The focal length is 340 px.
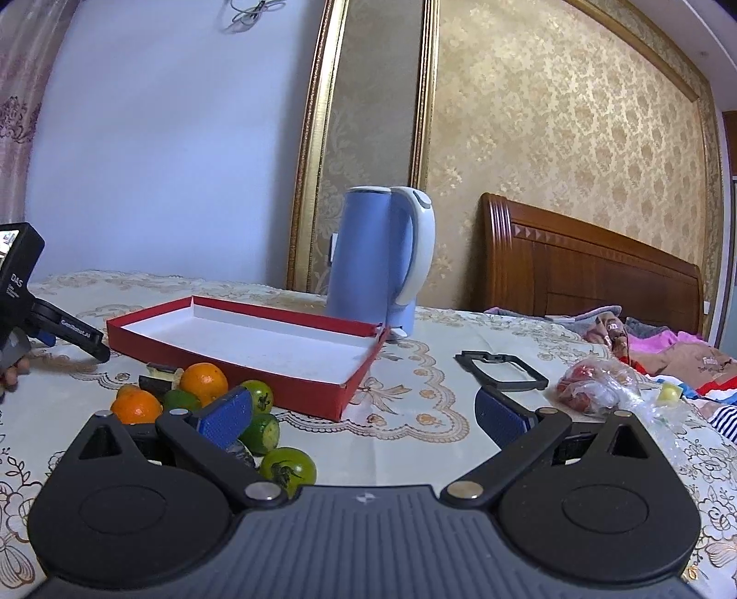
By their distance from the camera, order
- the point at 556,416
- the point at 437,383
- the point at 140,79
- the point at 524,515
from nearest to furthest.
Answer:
1. the point at 524,515
2. the point at 556,416
3. the point at 437,383
4. the point at 140,79

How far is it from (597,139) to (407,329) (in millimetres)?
1468

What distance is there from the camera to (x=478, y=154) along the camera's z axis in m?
1.131

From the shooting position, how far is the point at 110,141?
93.0 cm

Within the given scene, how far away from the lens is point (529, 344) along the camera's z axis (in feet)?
1.881

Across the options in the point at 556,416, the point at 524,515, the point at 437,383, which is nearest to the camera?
the point at 524,515

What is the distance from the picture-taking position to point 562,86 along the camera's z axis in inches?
44.28

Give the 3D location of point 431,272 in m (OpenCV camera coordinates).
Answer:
(0.238, -0.119, 1.186)

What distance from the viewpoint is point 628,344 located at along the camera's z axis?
0.731m

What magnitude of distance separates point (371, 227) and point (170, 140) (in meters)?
0.973

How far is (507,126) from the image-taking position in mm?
1128

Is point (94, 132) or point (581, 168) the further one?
point (581, 168)

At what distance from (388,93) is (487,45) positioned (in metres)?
0.554

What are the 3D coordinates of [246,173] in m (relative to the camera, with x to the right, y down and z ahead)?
(-0.396, -0.449, 1.062)

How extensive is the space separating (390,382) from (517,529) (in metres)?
0.339

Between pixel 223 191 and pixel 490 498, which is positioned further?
pixel 223 191

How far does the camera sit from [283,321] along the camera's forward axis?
1.599 feet

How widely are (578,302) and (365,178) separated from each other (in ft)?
3.099

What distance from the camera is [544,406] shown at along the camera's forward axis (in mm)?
337

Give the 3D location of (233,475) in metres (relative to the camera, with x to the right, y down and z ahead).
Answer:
(-0.026, 0.034, 0.060)

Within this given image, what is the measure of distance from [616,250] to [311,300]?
4.502 feet

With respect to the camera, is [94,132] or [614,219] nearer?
[94,132]

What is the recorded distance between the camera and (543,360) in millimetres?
498
